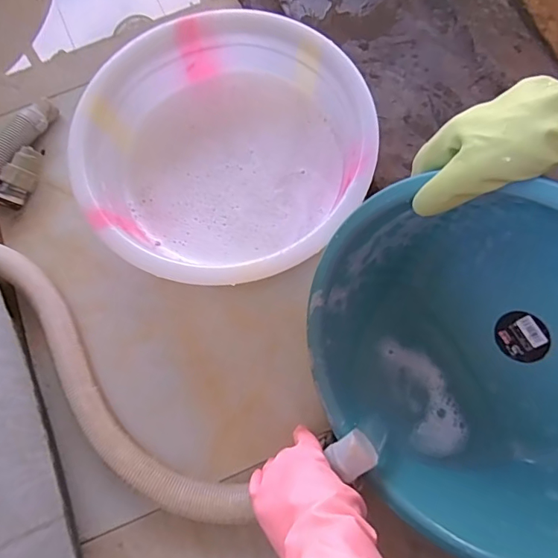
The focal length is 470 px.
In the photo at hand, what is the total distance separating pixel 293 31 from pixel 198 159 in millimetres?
198

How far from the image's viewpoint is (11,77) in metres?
0.749

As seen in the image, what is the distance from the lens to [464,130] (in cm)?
33.4

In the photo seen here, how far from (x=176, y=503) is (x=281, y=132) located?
45.9 centimetres

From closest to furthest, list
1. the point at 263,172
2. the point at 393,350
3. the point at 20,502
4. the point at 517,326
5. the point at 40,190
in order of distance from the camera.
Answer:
the point at 20,502, the point at 517,326, the point at 393,350, the point at 263,172, the point at 40,190

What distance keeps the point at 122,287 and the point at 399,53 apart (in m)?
0.496

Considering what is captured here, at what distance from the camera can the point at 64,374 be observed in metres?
0.580

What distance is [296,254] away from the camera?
48.2 centimetres

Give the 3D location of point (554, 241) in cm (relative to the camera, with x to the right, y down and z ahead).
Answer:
(26.2, -3.7, 44.0)

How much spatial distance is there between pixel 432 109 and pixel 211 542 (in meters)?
0.598

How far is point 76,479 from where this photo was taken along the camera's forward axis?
0.571 meters

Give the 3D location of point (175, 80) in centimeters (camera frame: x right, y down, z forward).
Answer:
(-13.9, -26.7, 62.0)

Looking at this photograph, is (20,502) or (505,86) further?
(505,86)

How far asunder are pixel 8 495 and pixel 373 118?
50.2 cm

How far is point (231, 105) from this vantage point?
61.8 cm

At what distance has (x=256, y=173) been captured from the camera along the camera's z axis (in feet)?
1.943

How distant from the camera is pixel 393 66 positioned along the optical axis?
0.638 metres

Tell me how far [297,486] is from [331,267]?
0.205 m

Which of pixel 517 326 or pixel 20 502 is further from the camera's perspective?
pixel 517 326

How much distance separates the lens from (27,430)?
1.586ft

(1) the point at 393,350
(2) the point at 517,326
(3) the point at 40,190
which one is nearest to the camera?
(2) the point at 517,326

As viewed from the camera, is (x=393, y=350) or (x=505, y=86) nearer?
(x=393, y=350)

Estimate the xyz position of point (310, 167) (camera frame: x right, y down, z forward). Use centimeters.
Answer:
(4.0, -14.1, 58.5)
